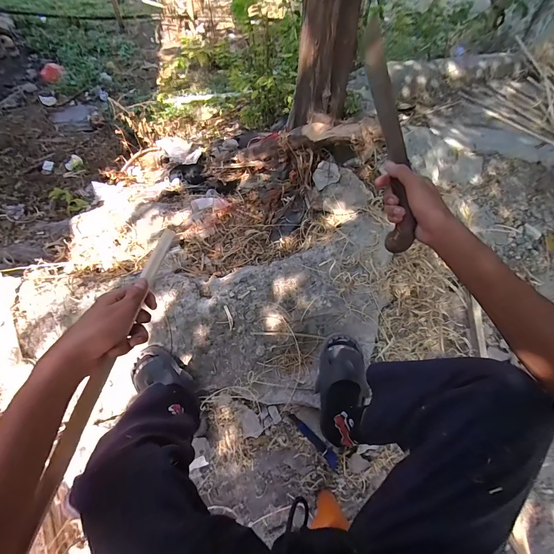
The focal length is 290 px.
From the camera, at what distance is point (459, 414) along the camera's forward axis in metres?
0.402

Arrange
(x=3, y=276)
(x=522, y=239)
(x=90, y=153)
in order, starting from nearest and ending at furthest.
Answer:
(x=3, y=276)
(x=522, y=239)
(x=90, y=153)

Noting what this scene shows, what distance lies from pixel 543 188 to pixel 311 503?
1.769 meters

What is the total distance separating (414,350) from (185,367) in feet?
2.431

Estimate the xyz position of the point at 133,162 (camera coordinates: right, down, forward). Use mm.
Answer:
(-1001, -802, 2036)

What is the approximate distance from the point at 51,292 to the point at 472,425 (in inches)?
47.04

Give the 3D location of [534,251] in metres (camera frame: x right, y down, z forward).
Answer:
(1.089, -0.107, 1.235)

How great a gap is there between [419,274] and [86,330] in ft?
3.515

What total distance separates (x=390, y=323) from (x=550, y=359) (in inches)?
26.34

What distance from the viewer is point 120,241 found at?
1.309 meters

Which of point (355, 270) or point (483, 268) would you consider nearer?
point (483, 268)

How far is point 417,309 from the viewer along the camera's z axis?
1.037m

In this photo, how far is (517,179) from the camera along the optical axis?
1473 mm

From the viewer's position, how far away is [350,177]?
119.5 centimetres

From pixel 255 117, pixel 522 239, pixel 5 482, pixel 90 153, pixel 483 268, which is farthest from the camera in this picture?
pixel 255 117

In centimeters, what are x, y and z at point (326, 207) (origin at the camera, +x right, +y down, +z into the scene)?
(20.8, -29.3, 122.4)

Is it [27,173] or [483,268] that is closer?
[483,268]

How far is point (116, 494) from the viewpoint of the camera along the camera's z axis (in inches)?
14.21

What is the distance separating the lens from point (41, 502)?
0.278 m

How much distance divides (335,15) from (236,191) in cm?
79.7

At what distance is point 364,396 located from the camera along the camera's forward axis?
0.805m

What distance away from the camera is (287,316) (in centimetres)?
94.5

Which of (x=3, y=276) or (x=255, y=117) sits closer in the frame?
(x=3, y=276)
